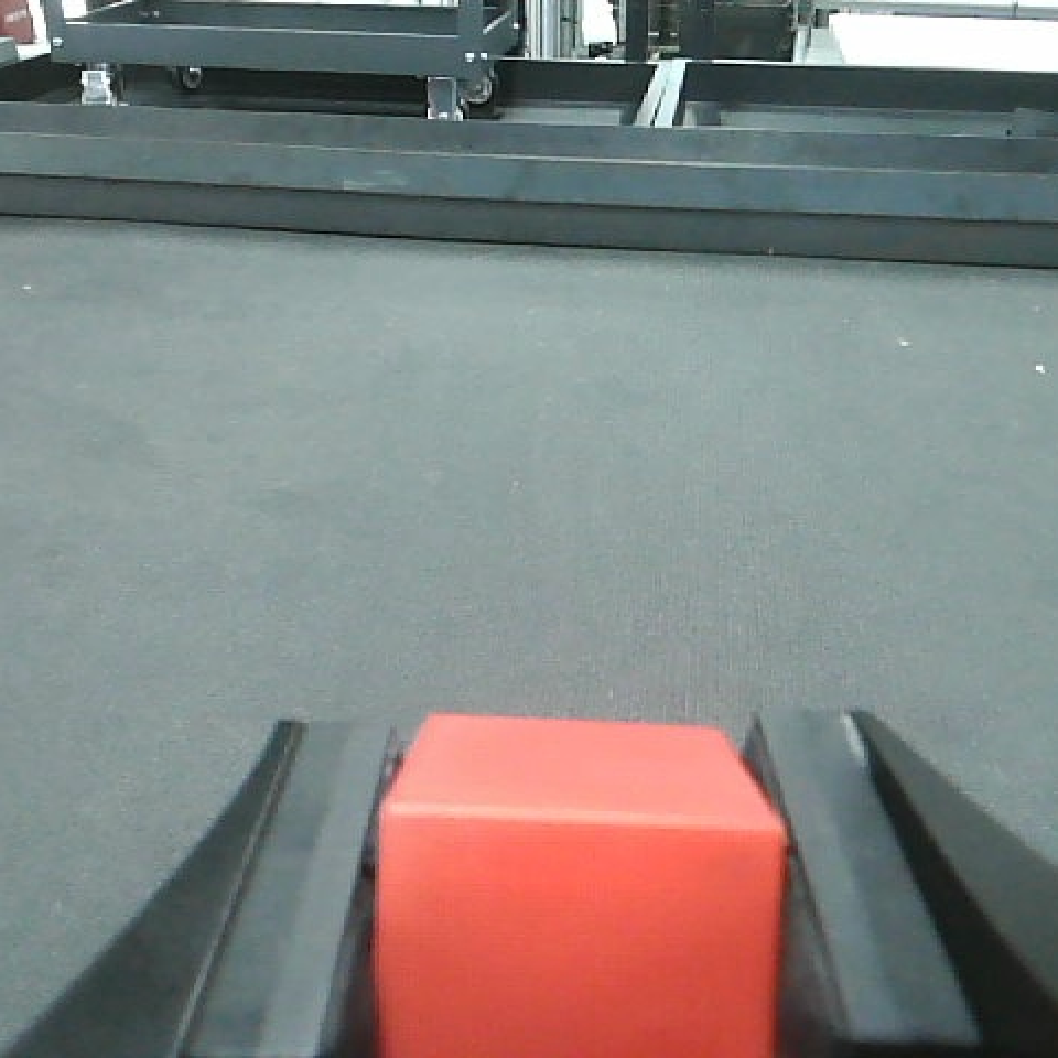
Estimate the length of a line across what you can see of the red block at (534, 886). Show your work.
Physical span: about 3.3 cm
Edges: (378, 886), (783, 886)
Apparent span = 783 - 378 = 405 px
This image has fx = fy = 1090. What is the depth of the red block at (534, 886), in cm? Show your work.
Distance = focal length * physical span / apparent span = 1090 * 3.3 / 405 = 8.9 cm
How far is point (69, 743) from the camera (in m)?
0.461
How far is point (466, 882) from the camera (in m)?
0.090
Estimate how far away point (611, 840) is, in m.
0.090
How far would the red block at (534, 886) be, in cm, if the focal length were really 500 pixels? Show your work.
Distance = focal length * physical span / apparent span = 500 * 3.3 / 405 = 4.1 cm
